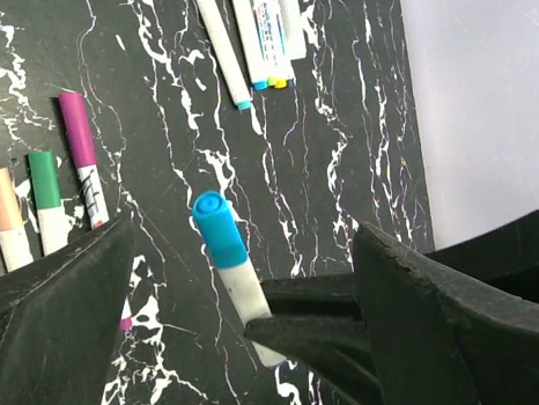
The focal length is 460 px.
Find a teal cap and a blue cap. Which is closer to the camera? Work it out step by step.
Teal cap: at (42, 161), depth: about 23.4 cm
Blue cap: at (212, 215), depth: about 15.1 cm
Compare the depths: 15.1 < 23.4
Answer: blue cap
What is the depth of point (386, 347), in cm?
11.1
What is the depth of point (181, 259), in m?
0.313
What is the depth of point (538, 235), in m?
0.151
